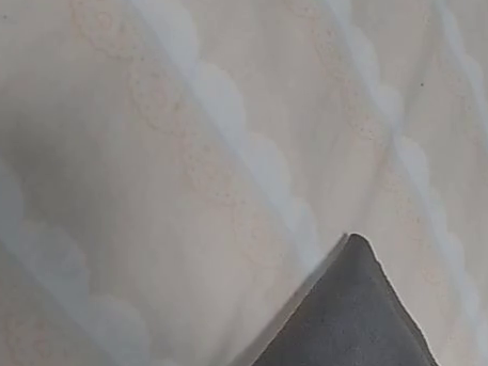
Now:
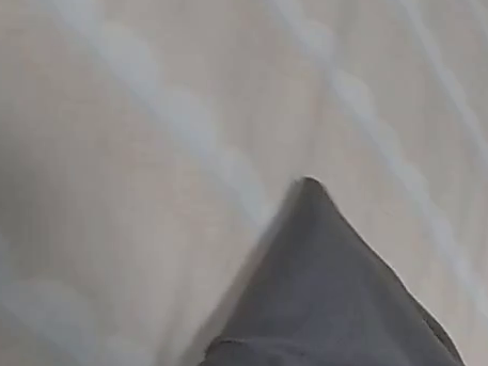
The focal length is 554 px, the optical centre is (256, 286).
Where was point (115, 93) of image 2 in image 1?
[201, 131]
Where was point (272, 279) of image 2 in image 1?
[313, 325]
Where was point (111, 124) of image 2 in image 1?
[193, 160]
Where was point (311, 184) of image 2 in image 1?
[358, 239]
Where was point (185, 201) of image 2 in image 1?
[246, 241]
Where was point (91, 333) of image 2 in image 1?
[143, 352]
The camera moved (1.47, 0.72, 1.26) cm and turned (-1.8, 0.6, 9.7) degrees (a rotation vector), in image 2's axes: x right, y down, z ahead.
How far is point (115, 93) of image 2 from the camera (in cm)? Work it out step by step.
Match in image 1: (201, 131)
Lens distortion: too large to triangulate
Depth: about 16.1 cm
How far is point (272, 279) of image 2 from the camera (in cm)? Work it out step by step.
Match in image 1: (313, 325)
Lens distortion: small
With the camera's turn undone = (313, 325) rotated by (1.8, -0.6, -9.7) degrees = (311, 298)
Shift in x = 311 - 272 = 39 px
Pixels from centre = 311 - 256 = 55 px
Depth = (focal length * move right - pixels from centre * move ahead) / shift = (554 * 1.47 - 55 * 1.26) / 39 = (814.38 - 69.3) / 39 = 745.08 / 39 = 19.1 cm
